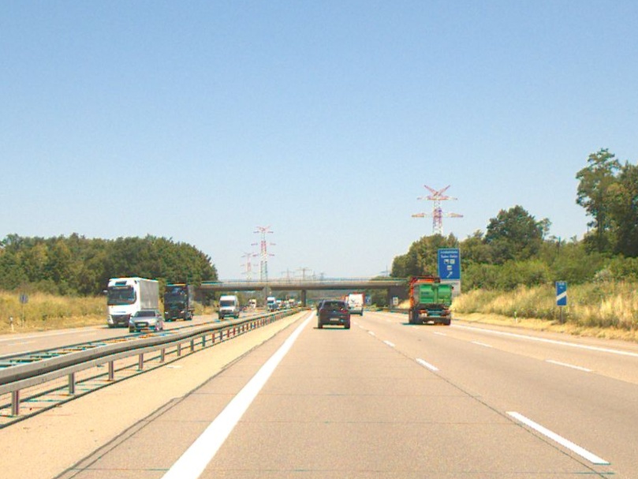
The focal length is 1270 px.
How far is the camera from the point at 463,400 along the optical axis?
65.4 ft

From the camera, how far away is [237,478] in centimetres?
1102

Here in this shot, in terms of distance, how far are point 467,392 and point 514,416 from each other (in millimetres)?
4481

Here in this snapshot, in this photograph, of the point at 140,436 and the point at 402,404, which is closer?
the point at 140,436

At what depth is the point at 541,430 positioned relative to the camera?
15491mm

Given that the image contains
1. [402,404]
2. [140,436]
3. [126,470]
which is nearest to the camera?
[126,470]

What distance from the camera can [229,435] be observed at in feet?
47.9

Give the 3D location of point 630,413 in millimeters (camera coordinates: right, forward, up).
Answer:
(4461, 18025, -2366)

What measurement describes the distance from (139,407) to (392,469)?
7.73m

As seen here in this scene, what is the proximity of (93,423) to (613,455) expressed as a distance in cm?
672

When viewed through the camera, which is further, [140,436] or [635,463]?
[140,436]

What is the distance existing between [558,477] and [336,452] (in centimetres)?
259

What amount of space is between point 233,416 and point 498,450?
192 inches

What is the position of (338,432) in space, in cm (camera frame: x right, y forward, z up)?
(24, 1511, -219)

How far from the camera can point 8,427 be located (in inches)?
621

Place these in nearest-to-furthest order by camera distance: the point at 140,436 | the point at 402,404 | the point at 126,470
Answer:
the point at 126,470, the point at 140,436, the point at 402,404

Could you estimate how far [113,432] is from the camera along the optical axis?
1482cm

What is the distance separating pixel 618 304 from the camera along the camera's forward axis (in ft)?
222

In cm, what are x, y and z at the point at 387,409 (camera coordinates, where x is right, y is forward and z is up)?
(98, 1812, -233)

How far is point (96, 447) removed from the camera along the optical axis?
13.5 m

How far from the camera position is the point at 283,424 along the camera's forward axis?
15822 millimetres

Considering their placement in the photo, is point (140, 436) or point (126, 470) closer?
point (126, 470)

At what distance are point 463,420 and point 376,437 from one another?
258 cm
